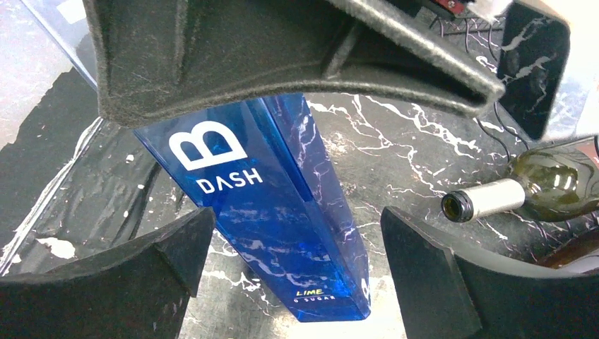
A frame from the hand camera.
Which way should the wrist shift in the image, left or right, to go from hovering above the blue bottle at (240, 152) to hovering above the dark green wine bottle at (547, 186)?
Right
If the robot visits the dark green wine bottle at (547, 186) first and then the blue bottle at (240, 152), which way does it travel between them, right or left?
Left
Pulled directly away from the camera, would the dark green wine bottle at (547, 186) lead the way ahead of the blue bottle at (240, 152)?
Yes
To touch the blue bottle at (240, 152), would the camera have to travel farther than the dark green wine bottle at (547, 186) is from it?
No
